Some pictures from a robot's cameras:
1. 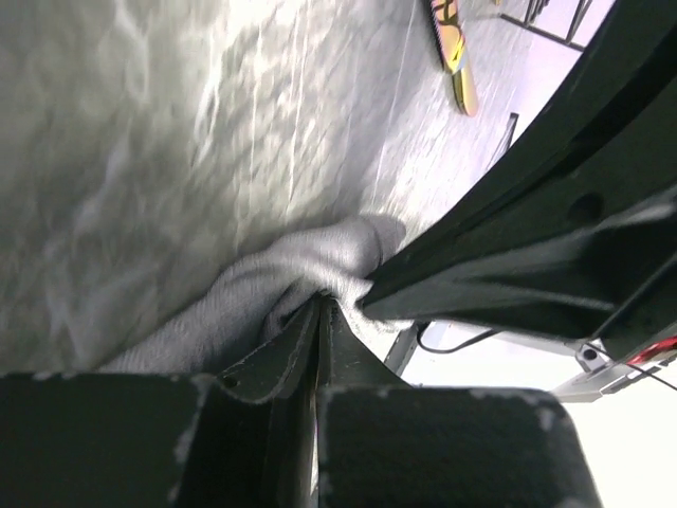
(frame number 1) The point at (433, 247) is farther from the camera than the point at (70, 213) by 2.4 in.
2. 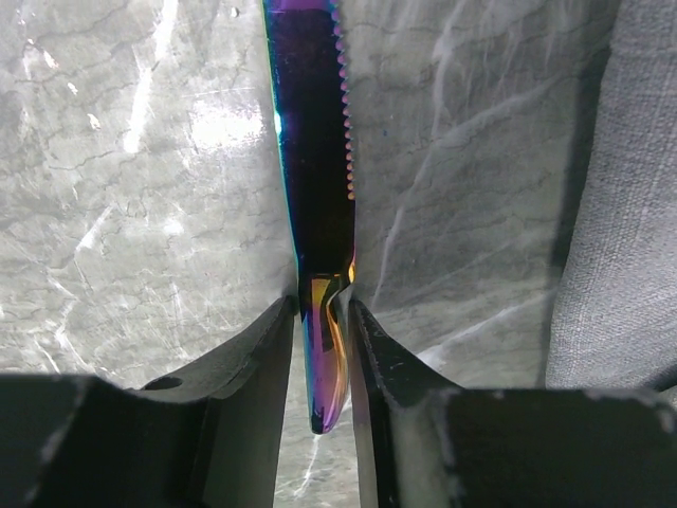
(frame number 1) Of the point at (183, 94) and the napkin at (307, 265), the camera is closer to the point at (183, 94).
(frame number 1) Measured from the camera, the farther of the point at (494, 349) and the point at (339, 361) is the point at (494, 349).
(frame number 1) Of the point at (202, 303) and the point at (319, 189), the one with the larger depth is the point at (319, 189).
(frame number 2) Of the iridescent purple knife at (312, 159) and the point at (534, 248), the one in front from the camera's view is the iridescent purple knife at (312, 159).
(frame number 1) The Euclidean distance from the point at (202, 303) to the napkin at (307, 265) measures 1.3 in.
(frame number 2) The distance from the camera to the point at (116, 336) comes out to 6.6 in.
